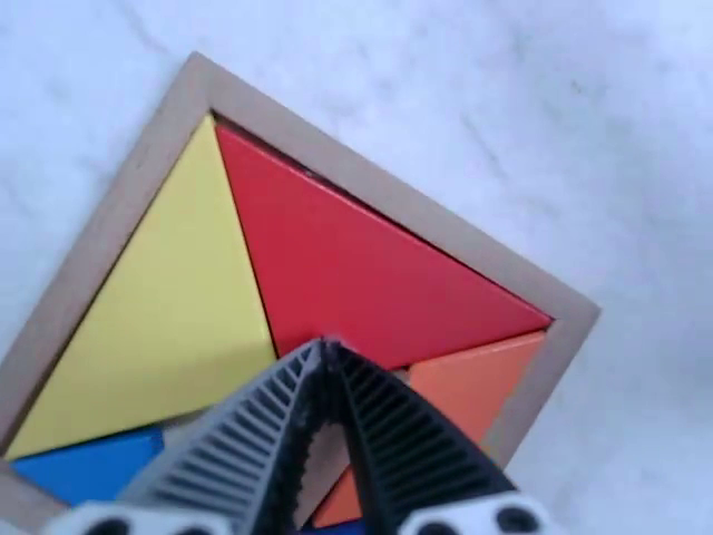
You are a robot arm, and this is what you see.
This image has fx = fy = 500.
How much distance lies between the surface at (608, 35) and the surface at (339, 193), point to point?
They're about 8.4 cm apart.
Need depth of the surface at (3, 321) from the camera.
Depth: 13.0 cm.
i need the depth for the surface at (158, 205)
It's about 12.3 cm away.
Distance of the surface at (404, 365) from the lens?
The surface at (404, 365) sits about 12.9 cm away.
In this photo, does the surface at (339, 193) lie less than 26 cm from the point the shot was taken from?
Yes
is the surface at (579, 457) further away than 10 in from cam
No
